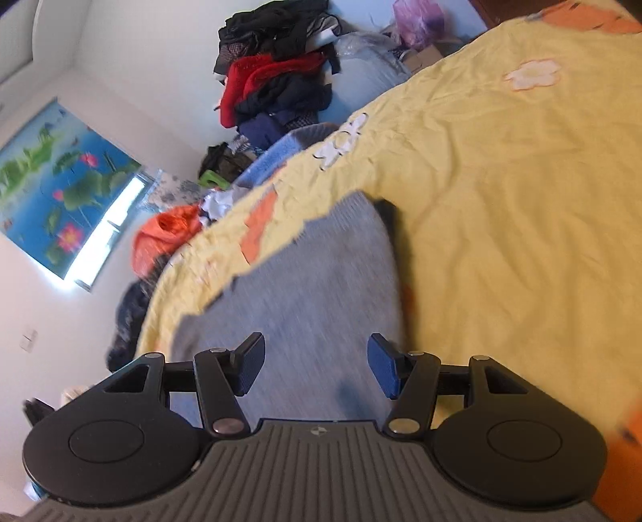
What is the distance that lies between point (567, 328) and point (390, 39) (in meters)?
1.756

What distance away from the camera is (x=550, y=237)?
0.125m

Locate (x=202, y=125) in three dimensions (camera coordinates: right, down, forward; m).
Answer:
(-1.059, -1.312, 2.395)

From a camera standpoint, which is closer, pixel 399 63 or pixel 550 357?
pixel 550 357

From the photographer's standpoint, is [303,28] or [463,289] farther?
[303,28]

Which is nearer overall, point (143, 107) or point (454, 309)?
point (454, 309)

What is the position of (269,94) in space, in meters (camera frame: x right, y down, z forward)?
(-0.236, -0.859, 1.287)

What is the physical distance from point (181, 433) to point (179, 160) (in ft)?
9.777

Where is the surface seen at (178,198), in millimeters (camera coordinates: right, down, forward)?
(-1061, -536, 2078)

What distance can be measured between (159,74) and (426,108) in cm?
268.6

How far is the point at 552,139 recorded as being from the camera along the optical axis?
0.472ft

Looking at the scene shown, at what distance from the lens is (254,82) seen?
125.8cm

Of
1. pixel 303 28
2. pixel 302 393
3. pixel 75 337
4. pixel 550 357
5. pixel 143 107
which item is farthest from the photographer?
pixel 143 107

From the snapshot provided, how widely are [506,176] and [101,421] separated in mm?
234

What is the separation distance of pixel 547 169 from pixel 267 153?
0.702m

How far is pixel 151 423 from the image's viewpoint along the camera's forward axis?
2.02 inches

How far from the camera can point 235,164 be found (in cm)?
238.7

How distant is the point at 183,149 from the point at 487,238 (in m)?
3.017

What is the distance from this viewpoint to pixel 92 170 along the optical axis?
1882 mm

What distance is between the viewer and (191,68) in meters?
1.881

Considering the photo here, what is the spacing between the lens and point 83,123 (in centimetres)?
184.0

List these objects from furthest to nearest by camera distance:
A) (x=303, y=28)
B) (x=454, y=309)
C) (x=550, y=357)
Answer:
(x=303, y=28), (x=454, y=309), (x=550, y=357)

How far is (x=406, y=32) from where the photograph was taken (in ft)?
3.992
